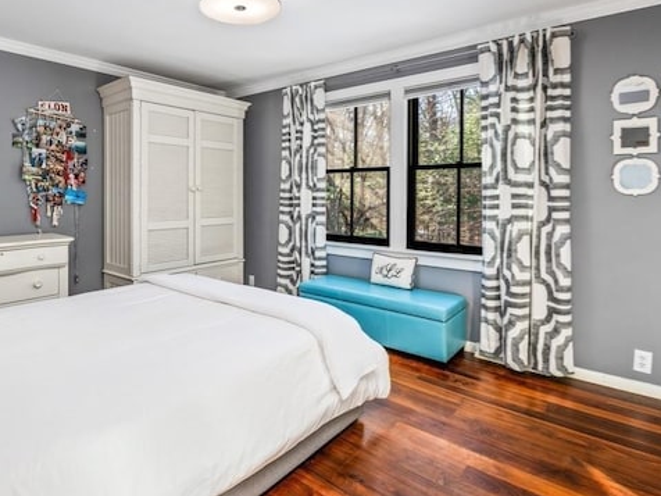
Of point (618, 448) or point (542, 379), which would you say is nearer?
point (618, 448)

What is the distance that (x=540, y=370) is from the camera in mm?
3092

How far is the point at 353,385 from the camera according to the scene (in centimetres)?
200

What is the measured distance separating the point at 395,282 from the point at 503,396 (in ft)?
3.88

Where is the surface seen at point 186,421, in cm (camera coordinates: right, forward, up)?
(-45, 136, -54)

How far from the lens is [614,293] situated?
9.55 feet

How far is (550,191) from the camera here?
2986 mm

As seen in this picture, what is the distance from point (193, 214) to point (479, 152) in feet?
8.36

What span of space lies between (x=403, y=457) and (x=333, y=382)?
52 cm

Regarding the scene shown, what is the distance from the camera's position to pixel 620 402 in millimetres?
2749

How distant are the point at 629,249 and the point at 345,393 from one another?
6.81ft

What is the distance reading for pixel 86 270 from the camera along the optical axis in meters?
3.78

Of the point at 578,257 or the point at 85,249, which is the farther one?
the point at 85,249

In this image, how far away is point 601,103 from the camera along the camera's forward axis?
2.85 metres

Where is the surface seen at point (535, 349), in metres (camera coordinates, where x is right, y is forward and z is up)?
(1.37, 3.10, -0.68)

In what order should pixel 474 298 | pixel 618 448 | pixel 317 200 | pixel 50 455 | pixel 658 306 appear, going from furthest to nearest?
1. pixel 317 200
2. pixel 474 298
3. pixel 658 306
4. pixel 618 448
5. pixel 50 455

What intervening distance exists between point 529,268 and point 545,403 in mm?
858

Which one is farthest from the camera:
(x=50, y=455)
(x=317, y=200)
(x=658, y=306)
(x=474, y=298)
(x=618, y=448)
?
(x=317, y=200)

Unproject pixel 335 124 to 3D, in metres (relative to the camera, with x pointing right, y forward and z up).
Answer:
(0.04, 4.22, 1.19)

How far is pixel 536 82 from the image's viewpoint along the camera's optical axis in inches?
117

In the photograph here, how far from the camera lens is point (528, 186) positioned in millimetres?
3039

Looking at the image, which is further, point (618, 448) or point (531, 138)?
point (531, 138)

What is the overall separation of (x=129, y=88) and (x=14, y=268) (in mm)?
1651
